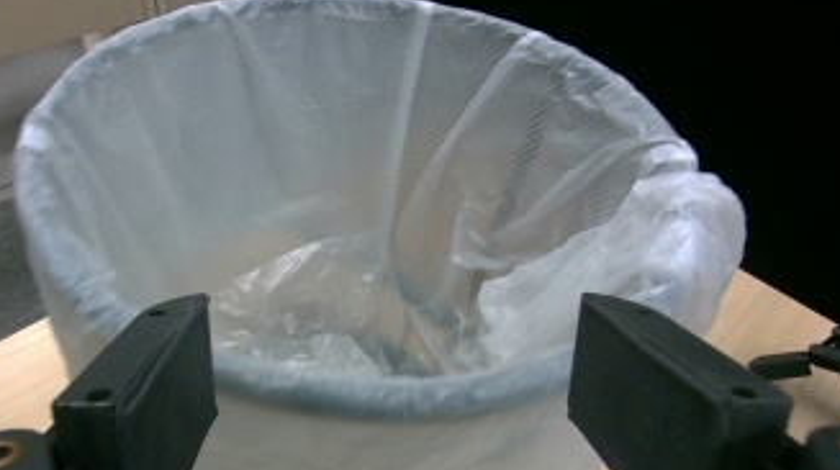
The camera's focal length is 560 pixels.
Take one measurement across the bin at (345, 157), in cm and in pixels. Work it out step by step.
Actual span ≈ 20.0 cm
Edge pixels: (42, 296), (720, 296)
Span in pixels = 720 − 42 = 678 px
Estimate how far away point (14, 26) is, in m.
1.333
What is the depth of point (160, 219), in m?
0.276
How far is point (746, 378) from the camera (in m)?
0.070
